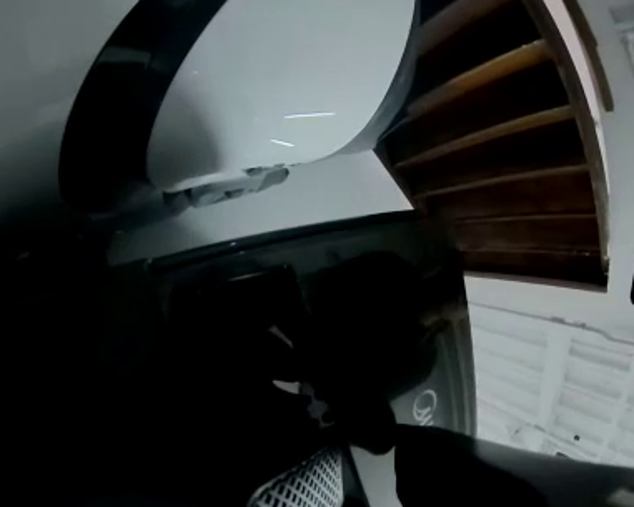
Query: If I'm looking through this camera, how far away is pixel <250, 190> in m? Digits only.
Result: 1.24
Query: How far is pixel <473, 263> from me, looking through this camera in m? Digits only.
Result: 1.97
Query: How far is pixel <295, 172> from me, looking through this camera in m? Digits only.
Result: 1.65
Query: Need the farther of pixel <177, 243> and pixel <165, 170> from the camera.
Result: pixel <177, 243>
Query: Estimate depth: pixel <323, 150>. [m] Digits only.
Result: 0.42
